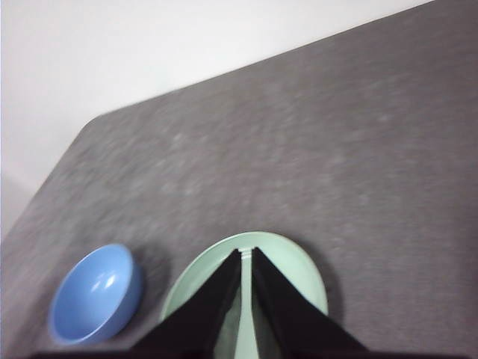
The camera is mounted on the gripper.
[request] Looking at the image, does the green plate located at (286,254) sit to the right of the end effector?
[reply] yes
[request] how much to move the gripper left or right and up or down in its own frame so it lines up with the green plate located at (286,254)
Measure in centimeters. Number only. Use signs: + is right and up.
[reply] 4.7, -14.8
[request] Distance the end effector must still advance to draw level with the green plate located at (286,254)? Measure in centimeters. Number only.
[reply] 22.2
